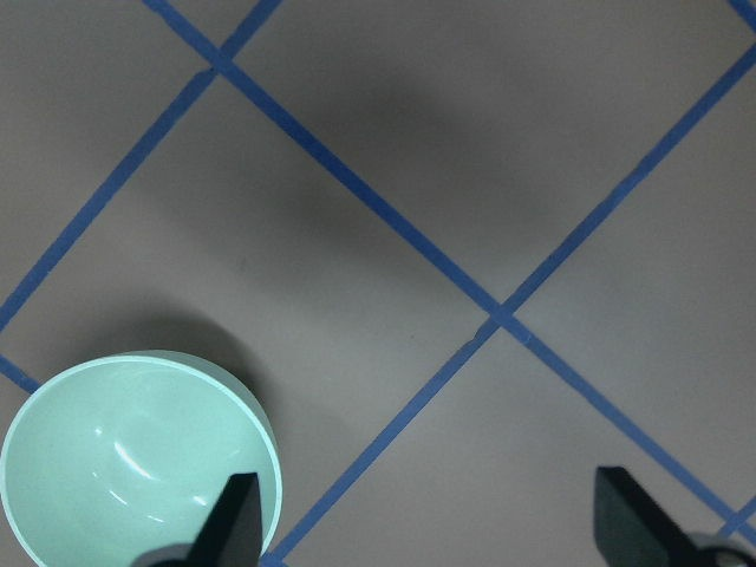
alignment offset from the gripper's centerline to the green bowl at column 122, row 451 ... 175 millimeters left, then 66 millimeters down
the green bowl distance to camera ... 341 millimeters
